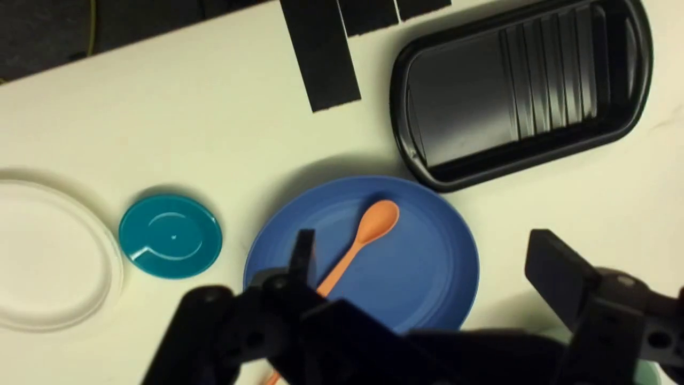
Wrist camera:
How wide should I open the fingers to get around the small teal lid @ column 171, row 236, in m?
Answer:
0.099
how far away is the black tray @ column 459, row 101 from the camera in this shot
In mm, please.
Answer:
397
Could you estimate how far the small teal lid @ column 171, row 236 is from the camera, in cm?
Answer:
40.2
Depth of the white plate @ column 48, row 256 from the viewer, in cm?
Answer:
40.1
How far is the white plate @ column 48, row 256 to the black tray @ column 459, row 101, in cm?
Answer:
44.7
